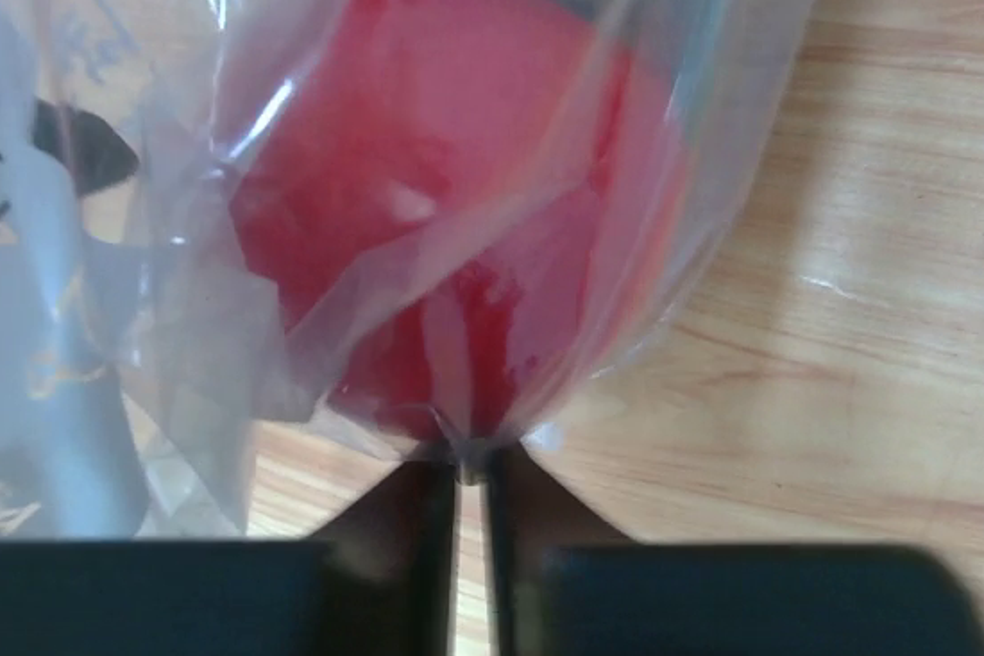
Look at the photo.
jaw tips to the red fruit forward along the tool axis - 1 cm
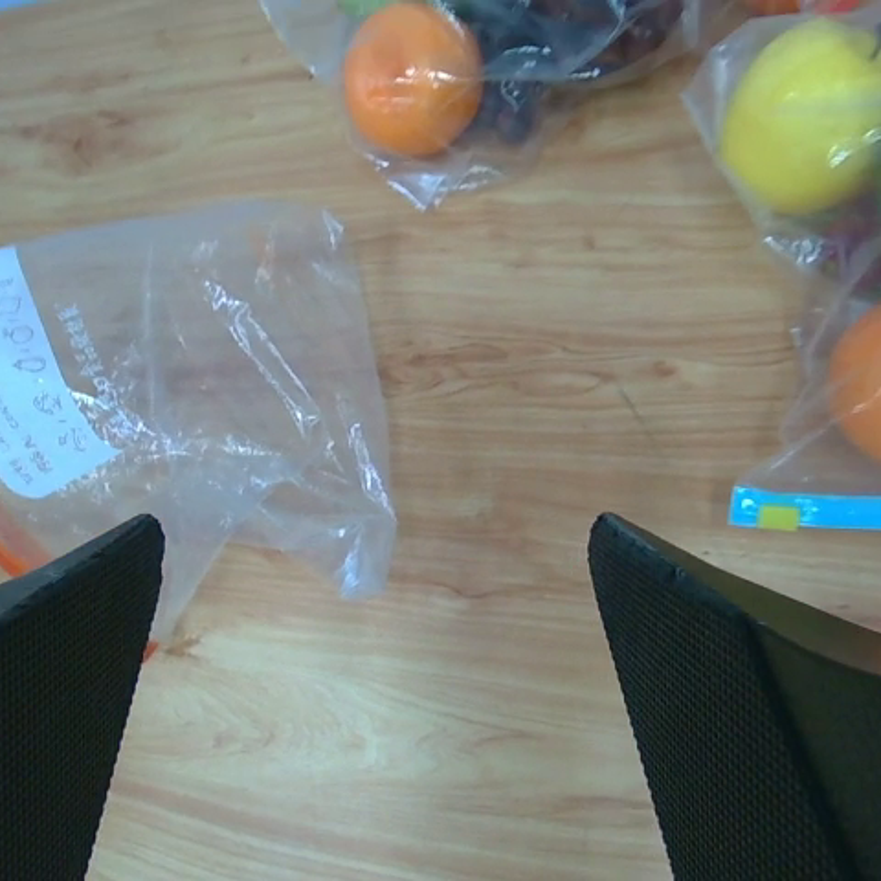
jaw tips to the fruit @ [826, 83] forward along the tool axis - 21 cm
